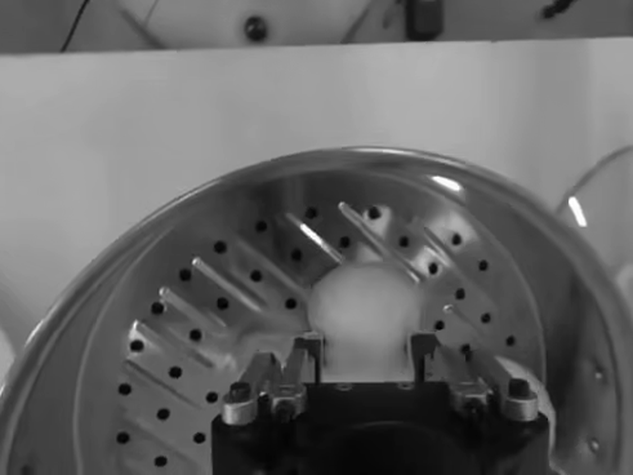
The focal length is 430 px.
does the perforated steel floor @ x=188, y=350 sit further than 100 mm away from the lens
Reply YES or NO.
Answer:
YES.
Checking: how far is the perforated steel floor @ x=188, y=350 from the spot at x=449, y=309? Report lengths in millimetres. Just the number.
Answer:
153
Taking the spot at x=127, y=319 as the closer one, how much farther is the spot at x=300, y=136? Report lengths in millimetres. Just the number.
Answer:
149
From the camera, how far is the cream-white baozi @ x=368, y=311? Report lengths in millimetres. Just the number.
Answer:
236
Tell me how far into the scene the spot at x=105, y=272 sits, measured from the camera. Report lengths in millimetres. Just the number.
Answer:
155
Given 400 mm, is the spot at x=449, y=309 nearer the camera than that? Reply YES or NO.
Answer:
YES.
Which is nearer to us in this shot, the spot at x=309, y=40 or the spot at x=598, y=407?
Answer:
spot at x=598, y=407
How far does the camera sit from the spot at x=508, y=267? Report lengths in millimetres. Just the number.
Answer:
255
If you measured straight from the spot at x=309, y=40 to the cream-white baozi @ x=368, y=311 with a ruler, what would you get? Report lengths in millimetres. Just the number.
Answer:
737
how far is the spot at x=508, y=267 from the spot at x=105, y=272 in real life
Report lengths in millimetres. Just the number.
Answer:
218
